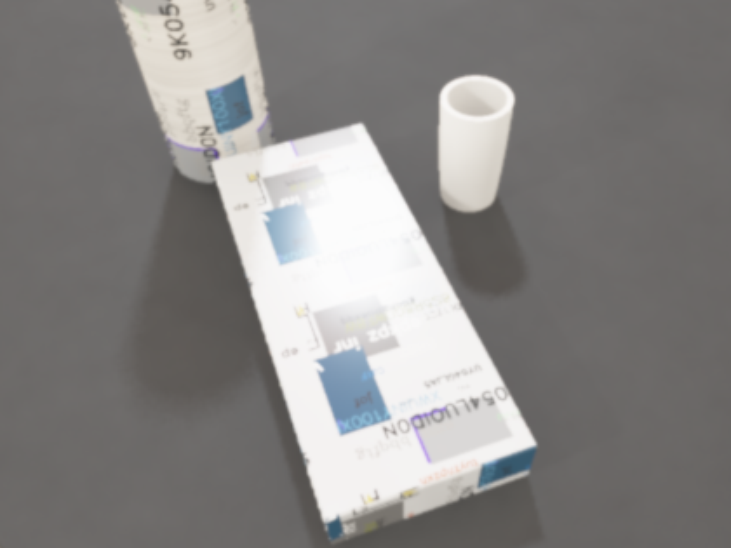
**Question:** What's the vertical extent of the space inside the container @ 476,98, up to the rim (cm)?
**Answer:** 4.9

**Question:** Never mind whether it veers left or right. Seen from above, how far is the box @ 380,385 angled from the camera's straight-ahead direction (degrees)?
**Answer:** 15

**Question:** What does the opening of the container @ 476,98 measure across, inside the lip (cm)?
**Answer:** 2.7

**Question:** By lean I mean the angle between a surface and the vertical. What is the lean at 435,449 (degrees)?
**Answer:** 90

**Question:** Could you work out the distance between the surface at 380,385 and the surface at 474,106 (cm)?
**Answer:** 14.7

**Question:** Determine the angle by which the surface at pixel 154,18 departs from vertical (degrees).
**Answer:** 0

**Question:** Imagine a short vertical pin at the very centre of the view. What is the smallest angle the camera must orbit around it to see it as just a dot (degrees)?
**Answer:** 41

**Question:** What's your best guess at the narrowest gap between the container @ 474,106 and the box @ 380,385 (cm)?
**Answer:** 2.5

